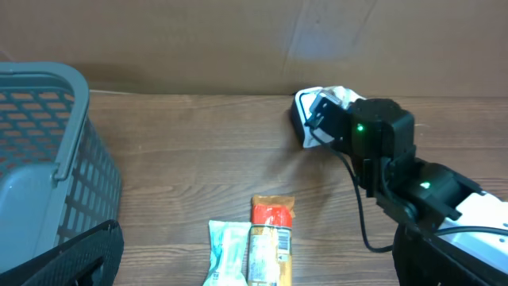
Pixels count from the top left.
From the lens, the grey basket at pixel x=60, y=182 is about 11.8 in away.
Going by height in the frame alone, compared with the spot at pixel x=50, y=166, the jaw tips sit lower.
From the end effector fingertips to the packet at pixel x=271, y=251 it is 17.3 in.
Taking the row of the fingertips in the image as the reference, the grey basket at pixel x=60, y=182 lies above it.
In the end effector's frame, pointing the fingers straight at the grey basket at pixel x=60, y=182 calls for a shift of 9.0 in left and 3.9 in down.
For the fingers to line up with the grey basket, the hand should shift 9.0 in left.
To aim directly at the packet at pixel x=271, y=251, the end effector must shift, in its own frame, down.
